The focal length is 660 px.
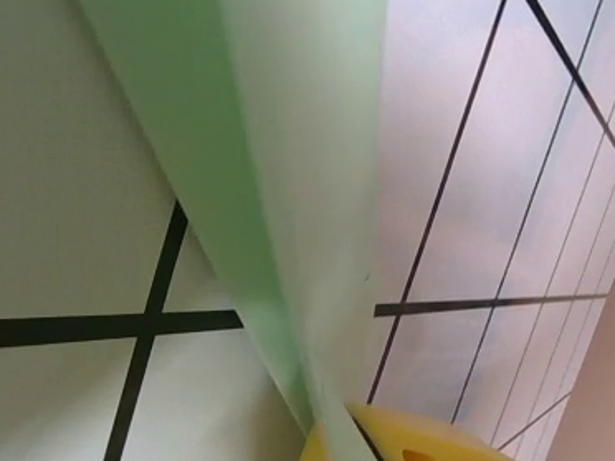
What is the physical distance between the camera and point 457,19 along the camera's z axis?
0.162 m

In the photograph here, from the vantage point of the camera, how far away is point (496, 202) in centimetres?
23.3

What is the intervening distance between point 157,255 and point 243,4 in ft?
0.130

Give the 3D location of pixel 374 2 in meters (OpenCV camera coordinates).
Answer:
(0.013, -0.044, 0.128)

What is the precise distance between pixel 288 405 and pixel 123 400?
0.170ft

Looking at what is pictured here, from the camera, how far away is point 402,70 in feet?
0.483

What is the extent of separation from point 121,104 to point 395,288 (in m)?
0.112

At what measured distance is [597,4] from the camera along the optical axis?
0.261m

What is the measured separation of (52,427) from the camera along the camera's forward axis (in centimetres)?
9.6

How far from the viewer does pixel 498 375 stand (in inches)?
12.79

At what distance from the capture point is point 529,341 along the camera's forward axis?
365 millimetres

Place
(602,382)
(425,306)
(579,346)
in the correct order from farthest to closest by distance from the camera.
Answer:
(602,382), (579,346), (425,306)

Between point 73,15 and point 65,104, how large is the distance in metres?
0.010

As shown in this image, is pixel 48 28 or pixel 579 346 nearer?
pixel 48 28

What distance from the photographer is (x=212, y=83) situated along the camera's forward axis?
95 mm

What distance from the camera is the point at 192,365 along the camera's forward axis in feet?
0.389

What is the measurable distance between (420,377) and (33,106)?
17.7 cm

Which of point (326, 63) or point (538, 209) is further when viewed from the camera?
point (538, 209)

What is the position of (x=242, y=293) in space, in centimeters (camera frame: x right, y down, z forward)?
(-1.2, 1.2, 12.1)

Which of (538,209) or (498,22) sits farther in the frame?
(538,209)

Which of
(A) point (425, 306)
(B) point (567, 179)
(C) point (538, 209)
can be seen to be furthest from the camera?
(B) point (567, 179)

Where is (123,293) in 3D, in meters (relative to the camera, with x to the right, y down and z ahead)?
(-0.028, 0.010, 0.100)
